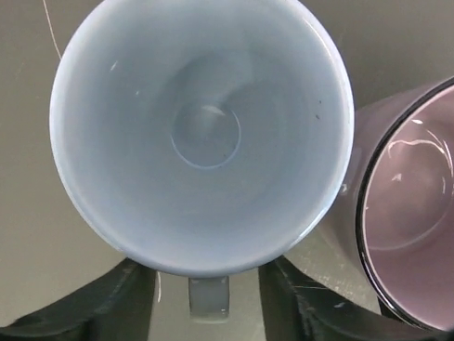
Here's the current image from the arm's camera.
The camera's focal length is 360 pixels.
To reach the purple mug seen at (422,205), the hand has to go right.
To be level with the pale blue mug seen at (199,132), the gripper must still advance 3.1 cm.
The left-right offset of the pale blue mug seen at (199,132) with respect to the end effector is 0.3 cm to the left.
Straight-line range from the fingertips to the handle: 3.0 cm.
